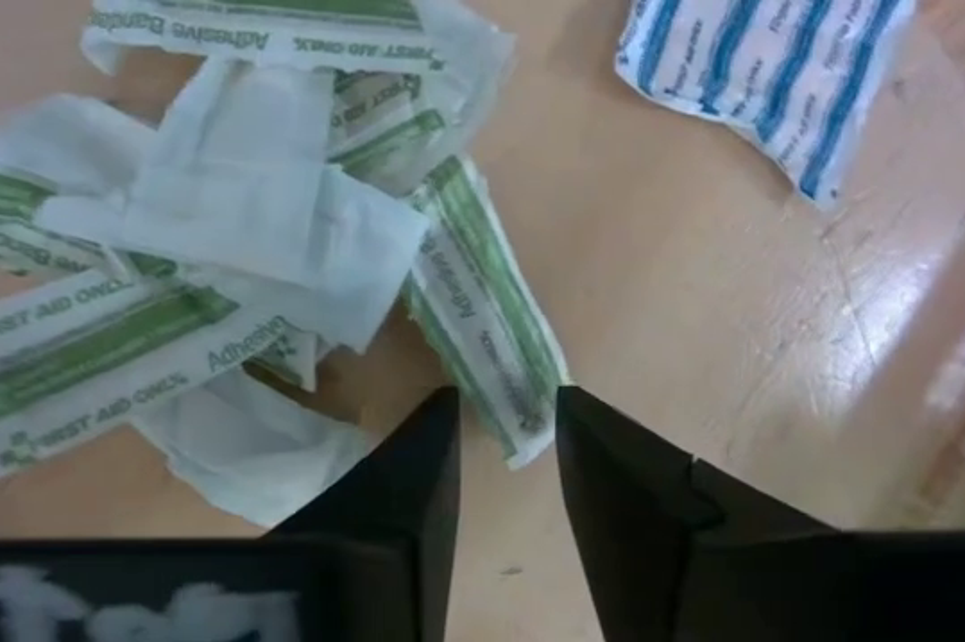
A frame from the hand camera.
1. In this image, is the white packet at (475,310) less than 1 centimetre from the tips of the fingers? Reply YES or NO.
NO
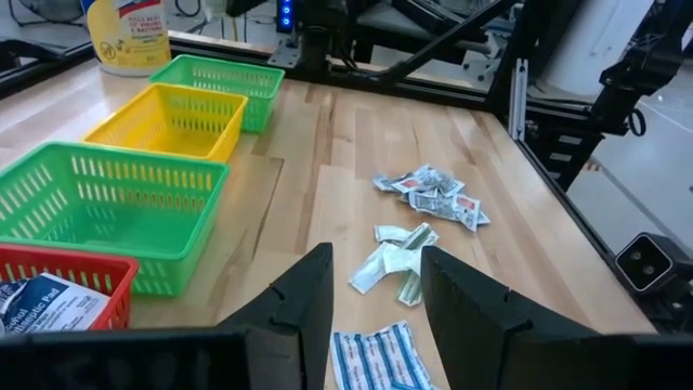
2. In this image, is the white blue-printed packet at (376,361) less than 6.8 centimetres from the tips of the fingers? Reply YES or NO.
NO
